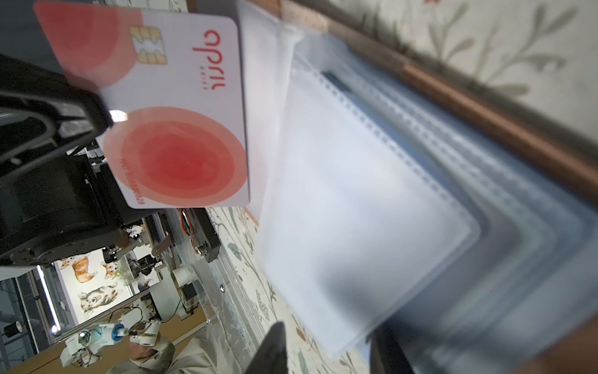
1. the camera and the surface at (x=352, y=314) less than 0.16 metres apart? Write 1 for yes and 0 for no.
1
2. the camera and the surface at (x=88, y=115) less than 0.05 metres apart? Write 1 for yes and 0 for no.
0
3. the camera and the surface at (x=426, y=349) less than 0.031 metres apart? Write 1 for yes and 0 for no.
0
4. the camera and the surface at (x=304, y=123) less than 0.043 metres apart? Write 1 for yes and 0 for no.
0
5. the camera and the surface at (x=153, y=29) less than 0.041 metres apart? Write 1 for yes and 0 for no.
0
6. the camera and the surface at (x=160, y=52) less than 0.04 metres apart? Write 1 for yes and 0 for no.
0
